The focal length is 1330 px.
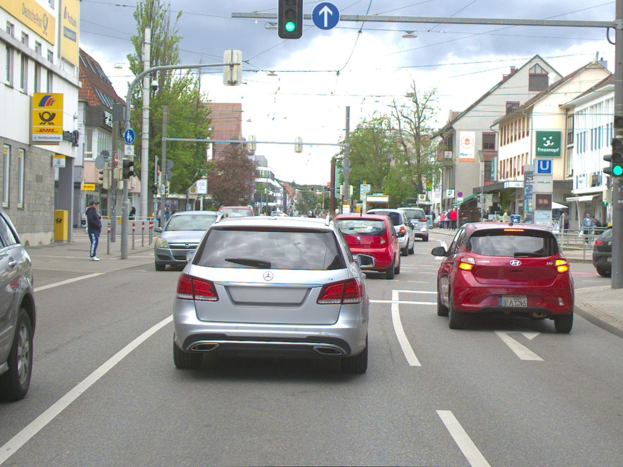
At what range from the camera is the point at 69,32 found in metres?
49.4

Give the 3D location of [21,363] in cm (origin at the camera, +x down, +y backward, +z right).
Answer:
(100, -1033, -224)

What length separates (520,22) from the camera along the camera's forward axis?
27716 millimetres

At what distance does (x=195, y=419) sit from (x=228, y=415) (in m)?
0.46

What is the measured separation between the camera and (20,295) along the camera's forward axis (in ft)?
32.7

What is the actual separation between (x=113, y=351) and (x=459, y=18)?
15.4 meters

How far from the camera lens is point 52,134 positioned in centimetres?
4471

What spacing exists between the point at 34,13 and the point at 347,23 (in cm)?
1806

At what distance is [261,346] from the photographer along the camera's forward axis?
1131 cm

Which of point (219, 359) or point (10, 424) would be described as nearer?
point (10, 424)

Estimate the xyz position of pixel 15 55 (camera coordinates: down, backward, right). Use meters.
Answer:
(-5.36, -40.34, -8.93)

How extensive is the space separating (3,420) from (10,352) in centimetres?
48

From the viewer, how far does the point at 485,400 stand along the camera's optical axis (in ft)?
37.1

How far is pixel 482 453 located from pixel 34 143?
36.3m

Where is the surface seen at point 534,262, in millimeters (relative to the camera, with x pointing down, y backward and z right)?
(372, -17555, 2940)

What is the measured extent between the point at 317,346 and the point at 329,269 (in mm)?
677

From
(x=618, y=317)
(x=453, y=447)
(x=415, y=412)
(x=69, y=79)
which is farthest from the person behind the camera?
(x=69, y=79)

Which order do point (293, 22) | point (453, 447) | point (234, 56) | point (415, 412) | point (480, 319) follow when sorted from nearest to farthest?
point (453, 447) < point (415, 412) < point (480, 319) < point (293, 22) < point (234, 56)

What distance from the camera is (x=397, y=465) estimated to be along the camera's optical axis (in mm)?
8230

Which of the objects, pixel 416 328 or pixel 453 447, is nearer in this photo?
pixel 453 447

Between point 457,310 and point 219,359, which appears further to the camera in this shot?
point 457,310

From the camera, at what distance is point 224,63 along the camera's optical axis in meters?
37.8

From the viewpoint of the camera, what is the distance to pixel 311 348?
37.3ft
